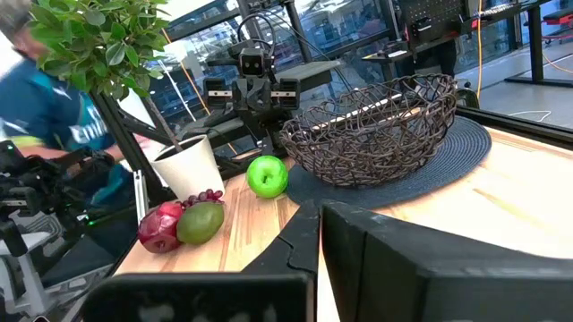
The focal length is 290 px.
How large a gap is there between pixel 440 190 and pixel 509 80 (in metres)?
3.506

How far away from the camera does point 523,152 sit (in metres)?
0.409

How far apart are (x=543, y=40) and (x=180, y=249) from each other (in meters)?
4.785

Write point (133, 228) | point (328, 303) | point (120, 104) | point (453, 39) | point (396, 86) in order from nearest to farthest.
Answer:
point (328, 303) → point (396, 86) → point (120, 104) → point (133, 228) → point (453, 39)

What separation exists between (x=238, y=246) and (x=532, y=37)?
11.108ft

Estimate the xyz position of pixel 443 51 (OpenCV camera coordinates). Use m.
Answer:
(1.473, -1.065, 2.799)

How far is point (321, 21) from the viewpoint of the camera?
3475mm

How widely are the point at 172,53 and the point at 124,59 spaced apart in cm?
342.6

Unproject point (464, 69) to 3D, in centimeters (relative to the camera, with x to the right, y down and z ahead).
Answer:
(208.6, -111.1, 348.6)

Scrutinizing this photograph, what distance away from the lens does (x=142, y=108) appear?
0.710 m

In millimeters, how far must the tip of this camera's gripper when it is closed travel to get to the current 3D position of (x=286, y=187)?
460

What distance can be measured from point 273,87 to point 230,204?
0.840ft

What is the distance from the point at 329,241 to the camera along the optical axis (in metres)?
0.090

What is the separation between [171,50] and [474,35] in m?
3.181

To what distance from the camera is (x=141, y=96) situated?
551mm

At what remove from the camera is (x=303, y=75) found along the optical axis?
1120 mm

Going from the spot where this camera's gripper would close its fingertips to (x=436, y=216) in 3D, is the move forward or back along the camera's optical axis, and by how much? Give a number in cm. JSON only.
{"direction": "forward", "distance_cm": 24.4}

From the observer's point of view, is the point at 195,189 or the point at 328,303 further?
the point at 195,189

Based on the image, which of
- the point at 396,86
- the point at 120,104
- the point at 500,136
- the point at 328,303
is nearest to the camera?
the point at 328,303

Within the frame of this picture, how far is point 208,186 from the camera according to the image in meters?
0.625

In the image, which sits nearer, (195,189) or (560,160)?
(560,160)

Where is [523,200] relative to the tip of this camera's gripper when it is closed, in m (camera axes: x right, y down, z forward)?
(0.253, 0.027, 0.218)

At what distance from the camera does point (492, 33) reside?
3.579m

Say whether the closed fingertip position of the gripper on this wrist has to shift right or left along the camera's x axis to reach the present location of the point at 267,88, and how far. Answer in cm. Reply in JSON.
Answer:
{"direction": "left", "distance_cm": 5.7}

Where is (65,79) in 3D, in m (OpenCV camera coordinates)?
(-0.403, -0.145, 0.510)

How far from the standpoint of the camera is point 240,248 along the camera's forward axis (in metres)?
0.443

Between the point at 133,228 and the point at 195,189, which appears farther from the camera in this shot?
the point at 133,228
